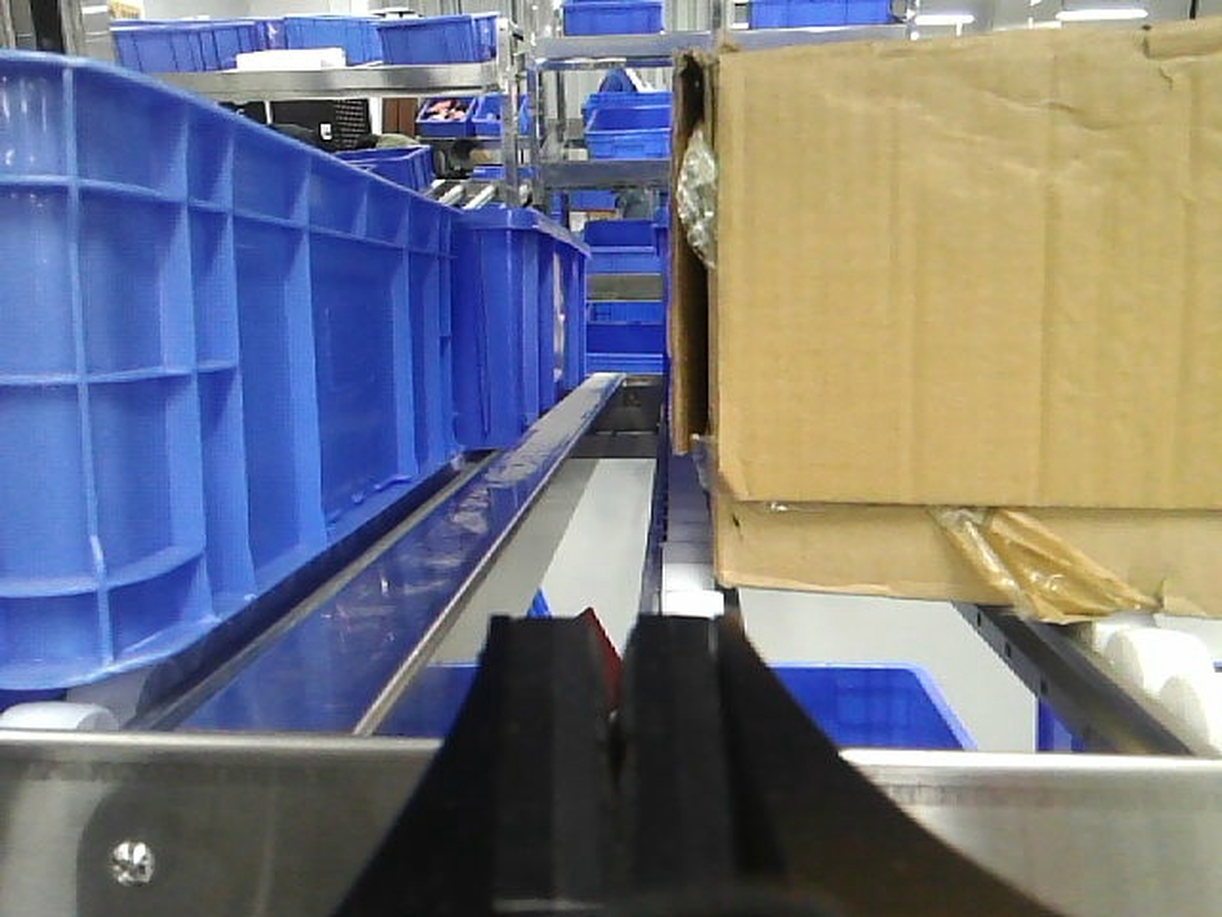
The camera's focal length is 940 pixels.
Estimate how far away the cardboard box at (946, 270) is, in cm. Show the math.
Actual size ≈ 19.1 cm
Edge pixels: (946, 39), (946, 598)
Size in pixels = 598 - 39 = 559 px
Distance = focal length * actual size / size in pixels = 940 * 19.1 / 559 = 32.1 cm
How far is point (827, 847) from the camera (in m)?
0.070
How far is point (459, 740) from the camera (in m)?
0.090
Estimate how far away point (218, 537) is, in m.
0.304
